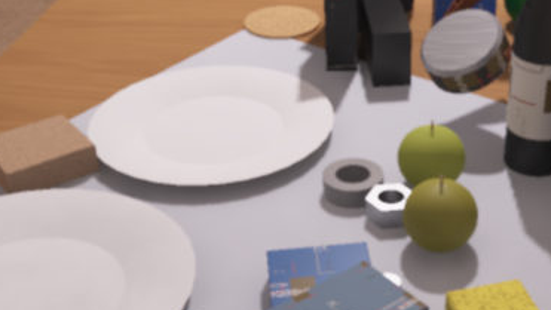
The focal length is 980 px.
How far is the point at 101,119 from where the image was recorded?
1010 mm

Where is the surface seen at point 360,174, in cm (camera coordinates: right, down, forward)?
(7.8, 1.8, 90.4)

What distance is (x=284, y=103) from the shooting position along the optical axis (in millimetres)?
1032

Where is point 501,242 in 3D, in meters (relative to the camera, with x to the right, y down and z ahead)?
(0.190, 0.074, 0.816)

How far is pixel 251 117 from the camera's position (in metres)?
1.017

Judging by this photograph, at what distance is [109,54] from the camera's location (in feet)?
3.848

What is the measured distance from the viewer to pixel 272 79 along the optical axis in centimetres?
106.9

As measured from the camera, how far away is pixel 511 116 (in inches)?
35.01

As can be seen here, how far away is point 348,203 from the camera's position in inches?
34.31

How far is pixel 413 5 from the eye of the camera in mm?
1244

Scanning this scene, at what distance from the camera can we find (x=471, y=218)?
0.783 metres
